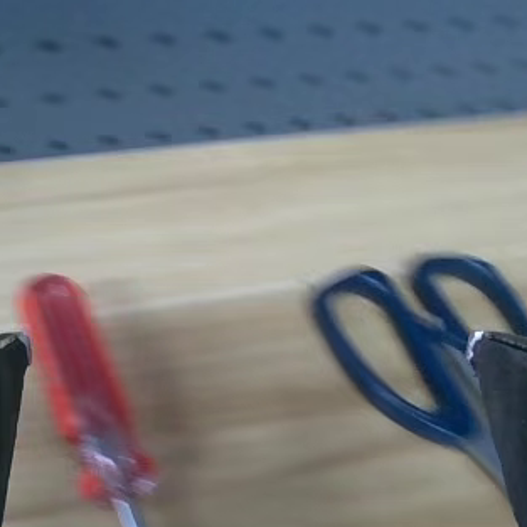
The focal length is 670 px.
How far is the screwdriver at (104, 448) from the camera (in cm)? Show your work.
Real size: about 1.8 cm
Opposite edges: (78, 459), (136, 436)
Apparent size = sqrt((136 - 78)^2 + (459 - 436)^2) = 62 px
Depth = focal length * real size / apparent size = 670 * 1.8 / 62 = 19.5 cm
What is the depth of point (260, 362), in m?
0.239
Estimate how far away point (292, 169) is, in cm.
31.3
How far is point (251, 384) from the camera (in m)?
0.233
